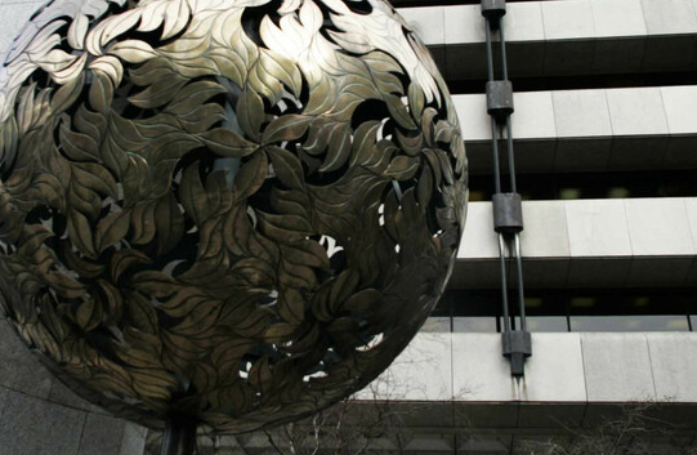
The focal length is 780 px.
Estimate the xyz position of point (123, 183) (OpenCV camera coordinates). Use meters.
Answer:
(-0.63, -0.13, 2.16)

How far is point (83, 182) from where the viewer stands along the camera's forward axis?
2.19m

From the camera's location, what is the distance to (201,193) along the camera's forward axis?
2.14m

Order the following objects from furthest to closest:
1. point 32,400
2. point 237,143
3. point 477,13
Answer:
point 477,13, point 32,400, point 237,143

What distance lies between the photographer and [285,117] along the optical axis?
7.15 feet

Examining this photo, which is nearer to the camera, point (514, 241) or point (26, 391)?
point (26, 391)

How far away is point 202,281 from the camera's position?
7.16 feet

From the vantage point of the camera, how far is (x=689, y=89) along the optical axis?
20.1 metres

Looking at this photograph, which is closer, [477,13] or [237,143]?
[237,143]

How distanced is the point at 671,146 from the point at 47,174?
67.0ft

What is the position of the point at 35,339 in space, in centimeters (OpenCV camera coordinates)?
(-103, 36, 256)

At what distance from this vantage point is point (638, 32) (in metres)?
21.3

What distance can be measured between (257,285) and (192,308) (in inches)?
7.7

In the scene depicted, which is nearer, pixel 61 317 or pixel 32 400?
pixel 61 317

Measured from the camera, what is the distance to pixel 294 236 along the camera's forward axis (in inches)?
86.2

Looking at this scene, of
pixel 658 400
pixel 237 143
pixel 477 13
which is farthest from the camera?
pixel 477 13

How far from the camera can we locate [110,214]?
7.16ft

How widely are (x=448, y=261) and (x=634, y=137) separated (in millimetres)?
18669

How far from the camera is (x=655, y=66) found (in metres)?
22.4

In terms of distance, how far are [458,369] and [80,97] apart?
14.8m

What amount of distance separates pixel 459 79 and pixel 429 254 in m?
21.3

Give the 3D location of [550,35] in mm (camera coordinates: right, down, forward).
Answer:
(5674, -5455, 21636)

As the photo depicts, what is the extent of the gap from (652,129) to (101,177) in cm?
1969
